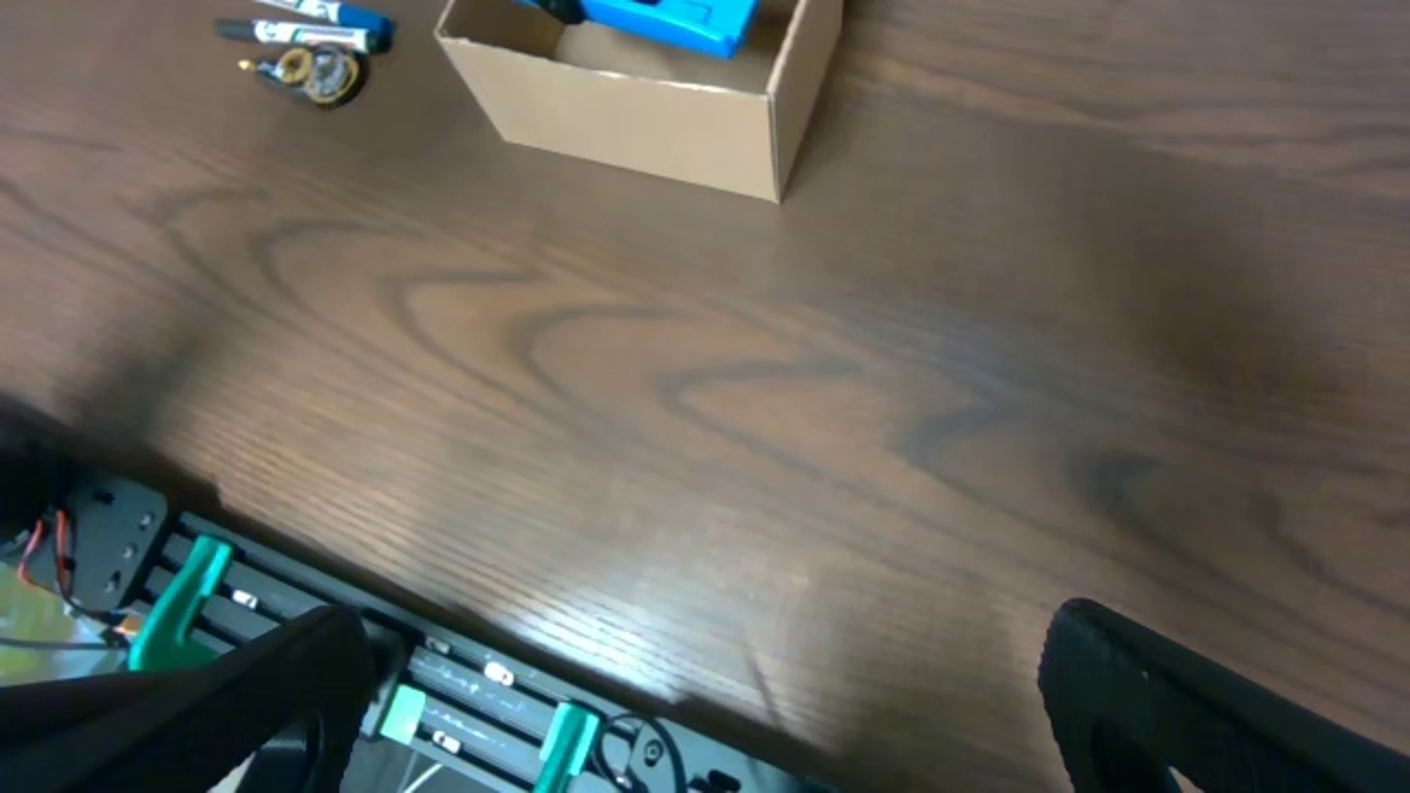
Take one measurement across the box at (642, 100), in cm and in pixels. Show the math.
Real span ≈ 19.9 cm
Endpoints: (479, 100), (814, 100)
Span in pixels = 814 − 479 = 335 px
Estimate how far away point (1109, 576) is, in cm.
35.2
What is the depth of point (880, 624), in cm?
36.1
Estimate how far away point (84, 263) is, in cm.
49.9
